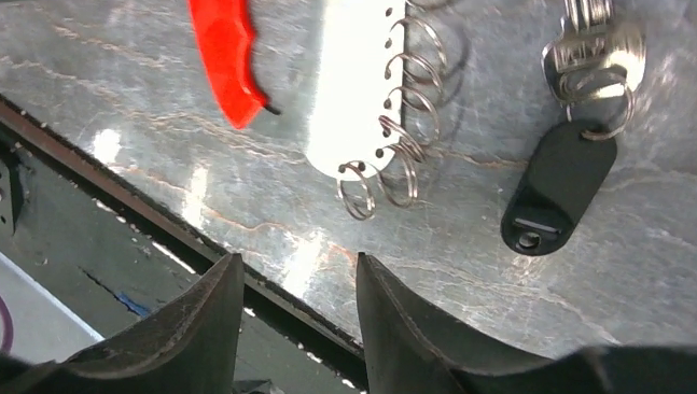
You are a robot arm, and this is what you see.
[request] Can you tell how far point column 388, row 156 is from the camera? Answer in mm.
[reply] 176 mm
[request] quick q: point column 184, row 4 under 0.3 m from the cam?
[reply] yes
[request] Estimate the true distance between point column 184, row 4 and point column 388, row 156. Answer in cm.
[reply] 10.6 cm
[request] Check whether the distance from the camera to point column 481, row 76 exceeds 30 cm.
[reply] no
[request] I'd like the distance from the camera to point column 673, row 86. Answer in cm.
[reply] 13.4 cm
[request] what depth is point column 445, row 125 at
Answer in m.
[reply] 0.164 m
